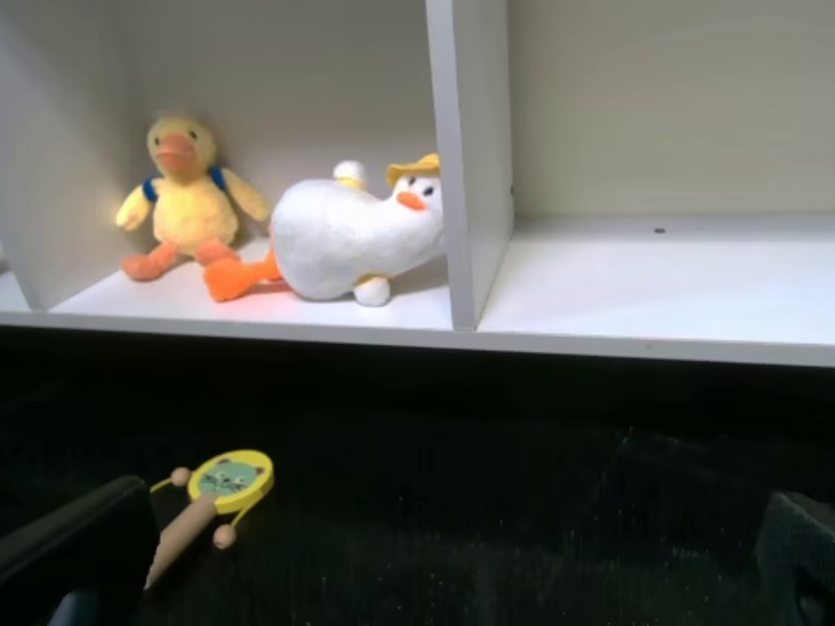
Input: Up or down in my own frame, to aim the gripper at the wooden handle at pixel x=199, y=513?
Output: down
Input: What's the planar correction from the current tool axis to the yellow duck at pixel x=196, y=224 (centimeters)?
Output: left 18.9 and down 7.4
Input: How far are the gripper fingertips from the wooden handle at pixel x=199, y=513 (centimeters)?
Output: 26.2
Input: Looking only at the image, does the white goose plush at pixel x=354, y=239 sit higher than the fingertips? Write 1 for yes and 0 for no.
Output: 1
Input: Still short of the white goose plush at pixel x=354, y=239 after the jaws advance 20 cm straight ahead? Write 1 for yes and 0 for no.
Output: 1
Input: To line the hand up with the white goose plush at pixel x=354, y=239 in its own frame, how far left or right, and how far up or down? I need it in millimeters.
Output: left 48 and down 48
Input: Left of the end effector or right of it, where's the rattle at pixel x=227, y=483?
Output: left
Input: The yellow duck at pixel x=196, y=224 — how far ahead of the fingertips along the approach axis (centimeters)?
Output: 35.3
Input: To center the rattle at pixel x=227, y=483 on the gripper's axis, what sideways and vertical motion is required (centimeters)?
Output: left 12.2 and down 17.3
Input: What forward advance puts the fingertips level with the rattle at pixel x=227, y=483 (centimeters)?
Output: 17.4
